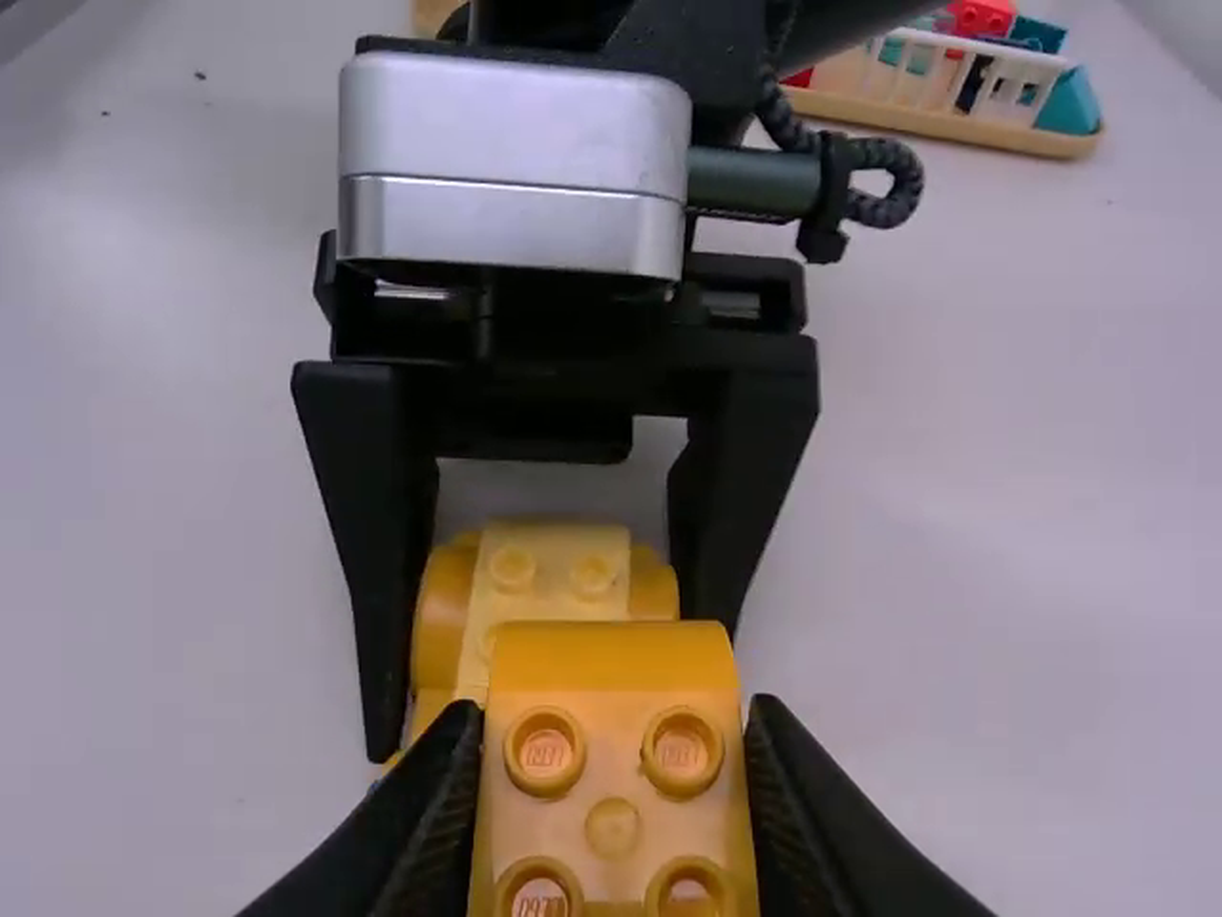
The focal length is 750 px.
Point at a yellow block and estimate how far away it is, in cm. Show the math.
Location: (613, 778)
Opposite edges: (482, 768), (743, 768)
Size in the image = 743 - 482 = 261 px
Real size ≈ 3.0 cm
Depth = focal length * real size / size in the image = 750 * 3.0 / 261 = 8.6 cm
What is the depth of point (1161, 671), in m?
0.204
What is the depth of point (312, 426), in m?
0.140
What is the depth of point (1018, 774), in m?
0.180
